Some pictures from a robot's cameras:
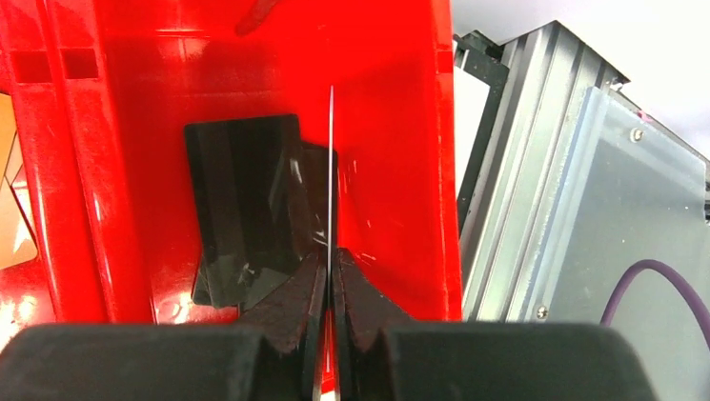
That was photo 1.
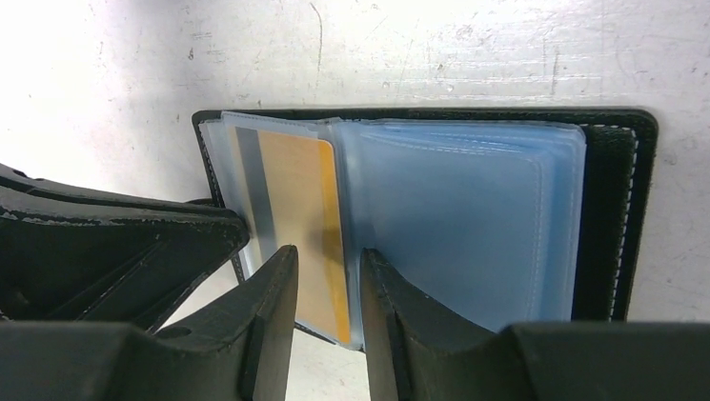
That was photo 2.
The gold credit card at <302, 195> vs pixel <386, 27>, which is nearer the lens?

pixel <386, 27>

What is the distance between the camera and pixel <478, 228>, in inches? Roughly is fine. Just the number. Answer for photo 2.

5

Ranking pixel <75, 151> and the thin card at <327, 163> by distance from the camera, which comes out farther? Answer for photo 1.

thin card at <327, 163>

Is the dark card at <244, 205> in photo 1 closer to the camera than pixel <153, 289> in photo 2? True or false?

false

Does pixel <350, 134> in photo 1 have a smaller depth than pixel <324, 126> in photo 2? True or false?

false

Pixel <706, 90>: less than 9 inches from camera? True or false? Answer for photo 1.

false

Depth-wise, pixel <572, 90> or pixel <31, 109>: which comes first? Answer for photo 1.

pixel <31, 109>

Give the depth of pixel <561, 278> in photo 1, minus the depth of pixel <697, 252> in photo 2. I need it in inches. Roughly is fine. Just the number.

9

